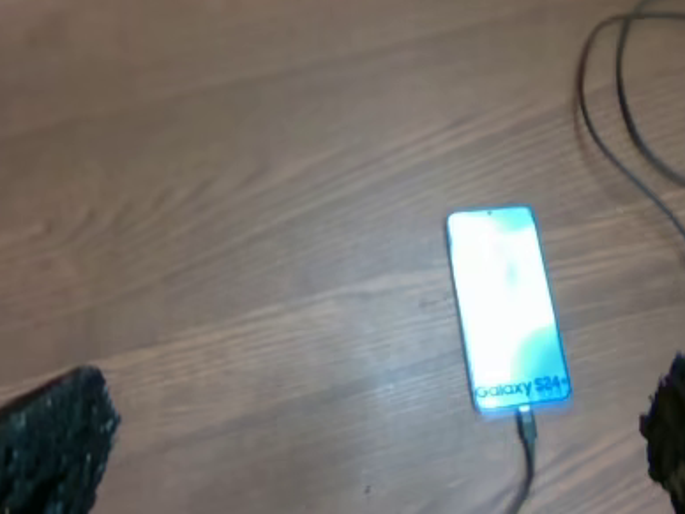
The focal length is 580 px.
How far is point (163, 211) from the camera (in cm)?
47.3
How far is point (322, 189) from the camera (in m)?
0.488
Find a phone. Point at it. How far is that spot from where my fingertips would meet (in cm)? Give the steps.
Where the fingertips would meet: pixel (385, 400), depth ≈ 9.5 cm
Phone: pixel (509, 325), depth ≈ 45.0 cm
Ahead = object depth − fingertip depth = 45.0 − 9.5 = 35.5 cm
Right of the fingertips ≈ 9.3 cm
Down from the fingertips ≈ 6.7 cm
Straight-line distance = √(ahead² + right² + down²) = √(35.5² + 9.3² + 6.7²) = 37.3 cm
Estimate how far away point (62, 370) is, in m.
0.424
